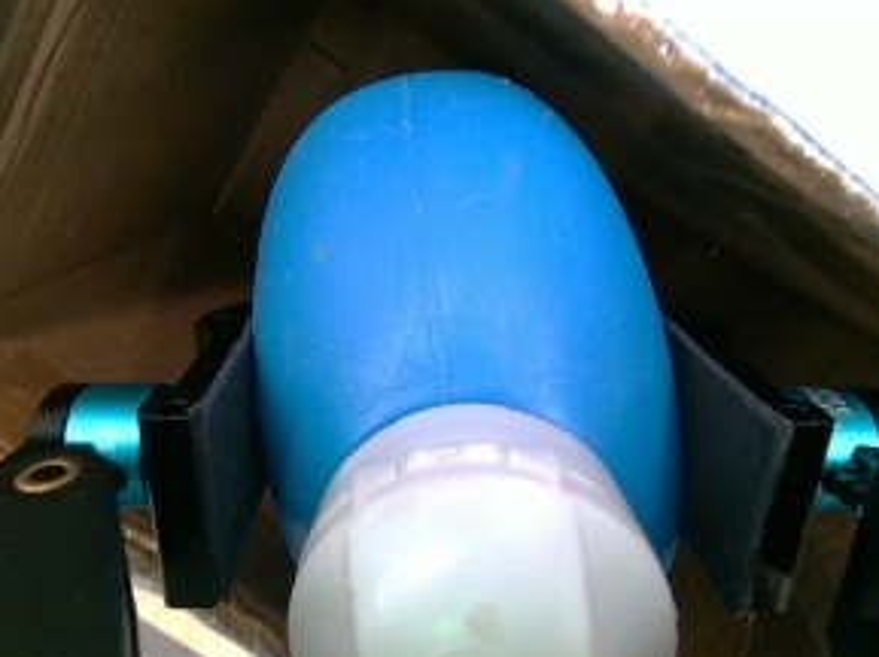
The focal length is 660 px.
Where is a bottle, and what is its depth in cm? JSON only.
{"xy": [463, 372], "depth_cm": 7.9}
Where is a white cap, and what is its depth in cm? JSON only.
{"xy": [482, 585], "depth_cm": 5.6}
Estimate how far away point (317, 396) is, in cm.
8.4
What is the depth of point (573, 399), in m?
0.08
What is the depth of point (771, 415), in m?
0.08
